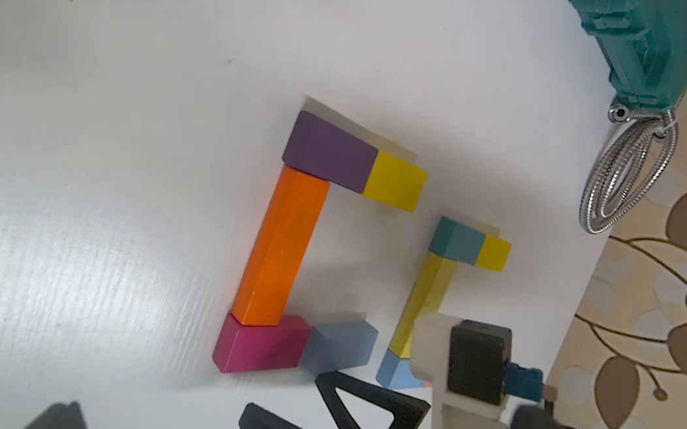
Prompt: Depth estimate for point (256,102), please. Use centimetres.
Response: 22.2

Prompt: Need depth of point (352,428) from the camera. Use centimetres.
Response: 29.0

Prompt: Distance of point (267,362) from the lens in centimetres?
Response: 27.5

